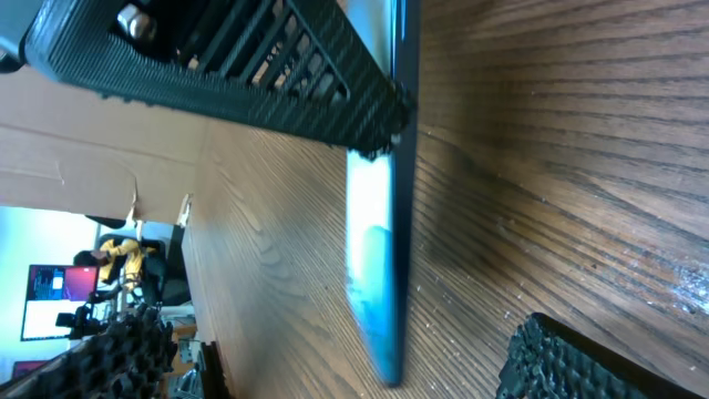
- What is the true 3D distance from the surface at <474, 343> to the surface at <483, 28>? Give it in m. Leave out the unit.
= 0.157
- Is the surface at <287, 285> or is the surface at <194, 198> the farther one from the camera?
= surface at <194, 198>
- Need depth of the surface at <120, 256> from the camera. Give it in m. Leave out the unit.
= 3.256
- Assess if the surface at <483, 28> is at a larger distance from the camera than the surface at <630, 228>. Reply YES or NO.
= YES
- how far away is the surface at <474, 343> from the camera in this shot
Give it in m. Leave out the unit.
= 0.164
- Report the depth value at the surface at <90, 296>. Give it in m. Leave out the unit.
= 2.337
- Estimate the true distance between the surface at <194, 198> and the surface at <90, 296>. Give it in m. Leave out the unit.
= 2.176
